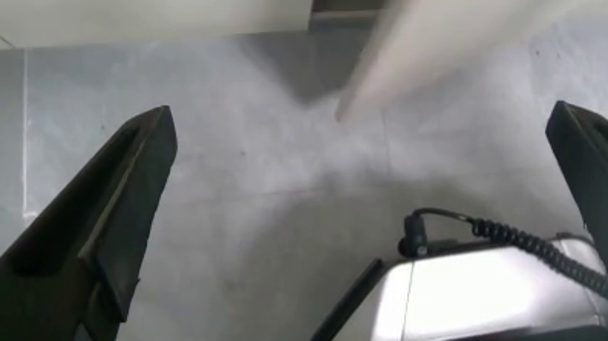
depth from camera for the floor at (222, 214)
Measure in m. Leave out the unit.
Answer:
0.782
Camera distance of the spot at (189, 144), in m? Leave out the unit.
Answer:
0.793
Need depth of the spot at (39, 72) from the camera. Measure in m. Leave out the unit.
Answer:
0.788
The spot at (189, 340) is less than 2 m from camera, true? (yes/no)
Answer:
yes
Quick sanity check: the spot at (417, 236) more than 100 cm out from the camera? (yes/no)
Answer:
no
